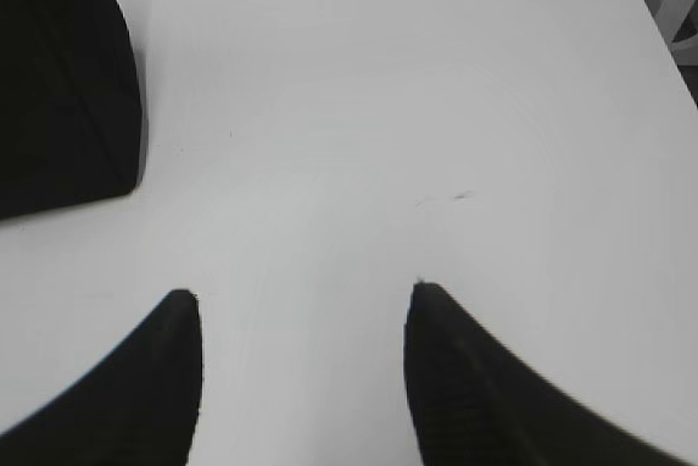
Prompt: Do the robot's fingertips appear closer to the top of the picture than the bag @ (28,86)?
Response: no

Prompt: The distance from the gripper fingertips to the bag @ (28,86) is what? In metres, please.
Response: 0.261

